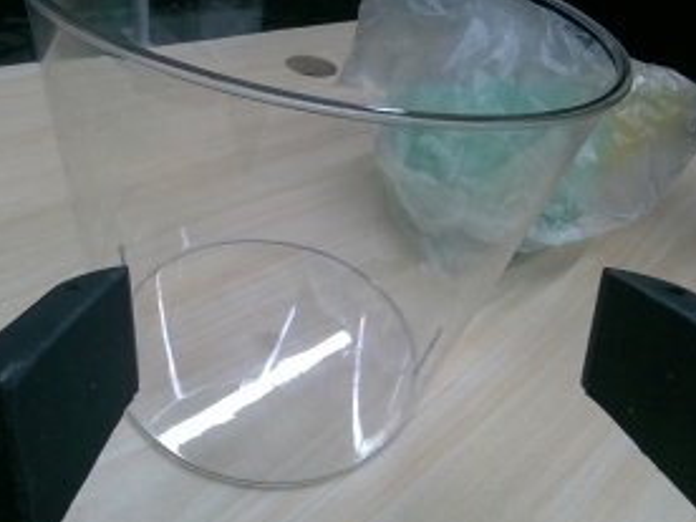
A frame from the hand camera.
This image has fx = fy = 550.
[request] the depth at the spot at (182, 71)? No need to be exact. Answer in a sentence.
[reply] The range from the camera to the spot at (182, 71) is 9 cm.
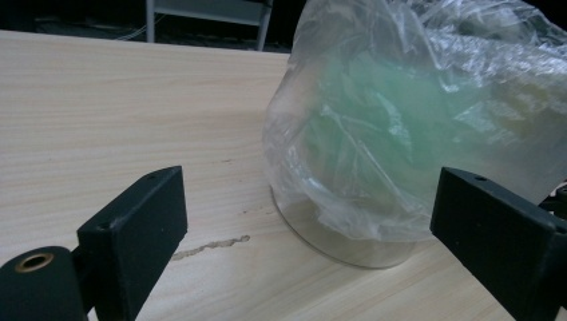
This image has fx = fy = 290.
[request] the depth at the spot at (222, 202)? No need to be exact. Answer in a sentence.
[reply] The range from the camera to the spot at (222, 202) is 23 cm.
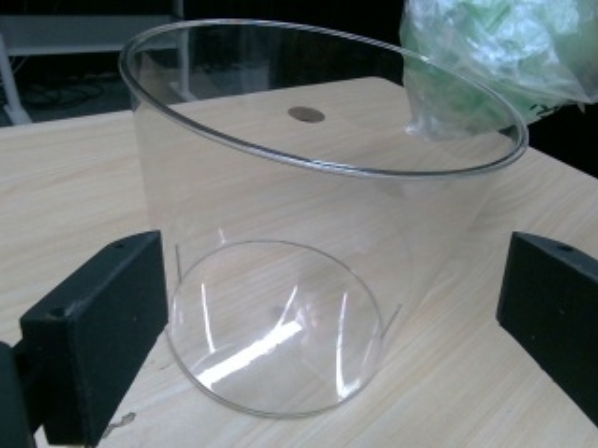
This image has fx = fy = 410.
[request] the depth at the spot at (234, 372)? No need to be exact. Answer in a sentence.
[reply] The range from the camera to the spot at (234, 372) is 19 cm.
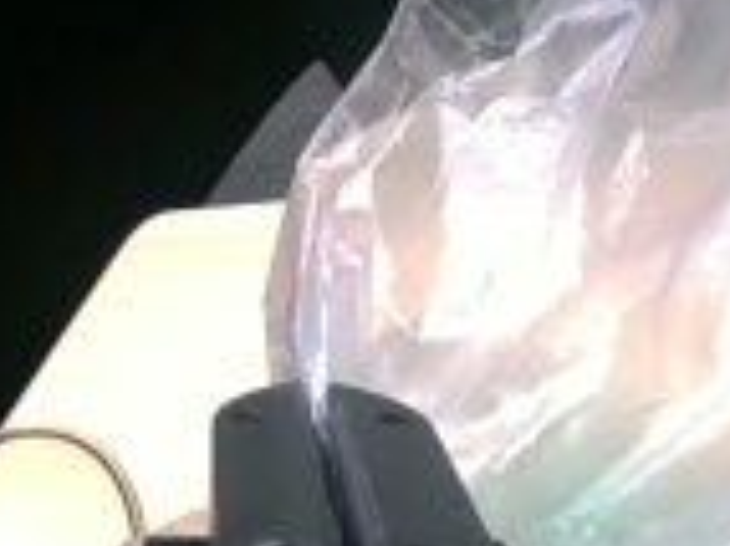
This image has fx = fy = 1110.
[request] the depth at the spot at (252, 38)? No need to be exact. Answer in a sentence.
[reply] The range from the camera to the spot at (252, 38) is 159 cm.
